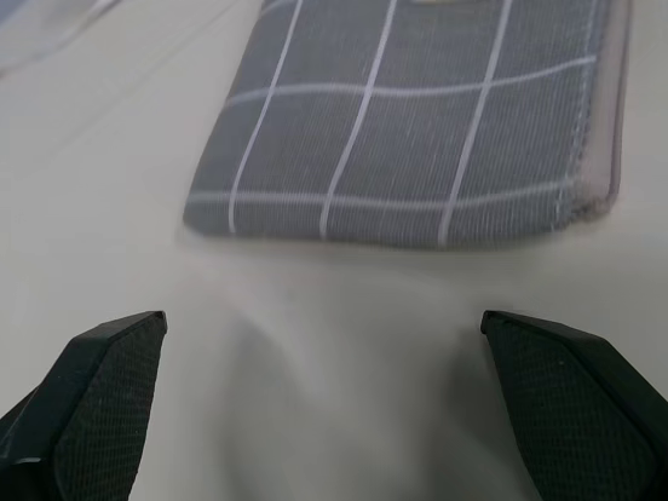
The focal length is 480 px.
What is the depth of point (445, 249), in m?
0.11
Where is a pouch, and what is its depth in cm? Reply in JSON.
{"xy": [414, 120], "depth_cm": 12.9}
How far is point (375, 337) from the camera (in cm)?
11.4
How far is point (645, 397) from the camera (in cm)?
6.3
